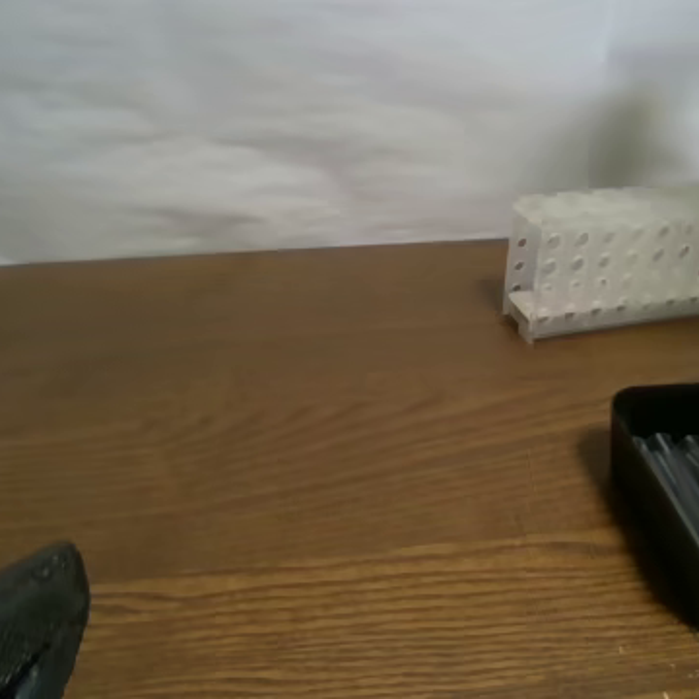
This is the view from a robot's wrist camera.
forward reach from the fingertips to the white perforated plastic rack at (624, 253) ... 0.383 metres
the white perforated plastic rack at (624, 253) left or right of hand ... right
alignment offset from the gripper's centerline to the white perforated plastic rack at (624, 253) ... right: 0.148 metres, then down: 0.068 metres
